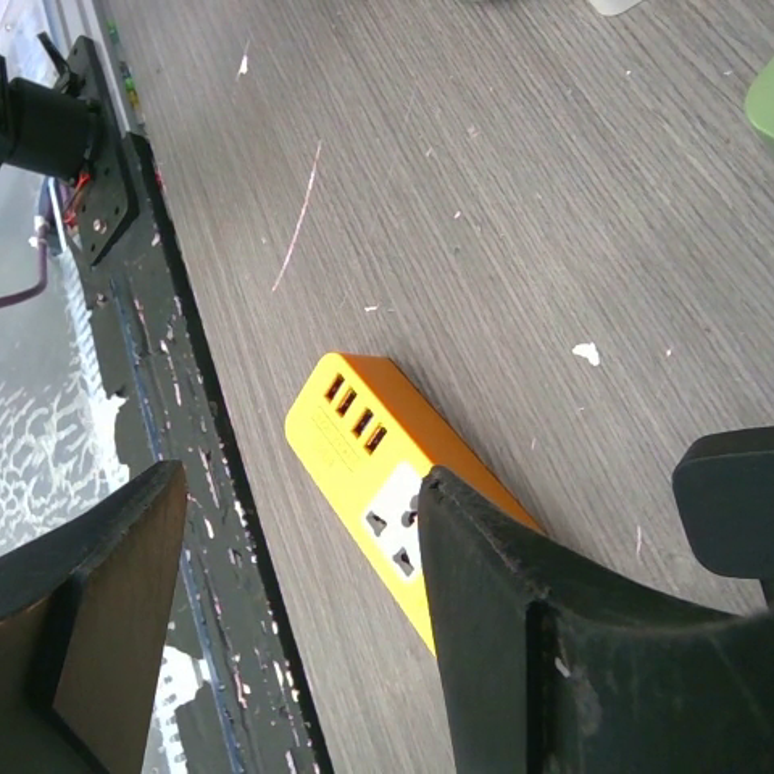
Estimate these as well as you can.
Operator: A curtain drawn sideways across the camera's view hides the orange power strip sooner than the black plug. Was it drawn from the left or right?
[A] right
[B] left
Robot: B
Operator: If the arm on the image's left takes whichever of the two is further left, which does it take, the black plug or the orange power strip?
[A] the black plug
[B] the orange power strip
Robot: B
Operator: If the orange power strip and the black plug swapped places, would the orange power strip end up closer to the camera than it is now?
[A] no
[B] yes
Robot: B
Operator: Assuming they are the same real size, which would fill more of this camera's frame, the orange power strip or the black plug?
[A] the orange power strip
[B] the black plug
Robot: B
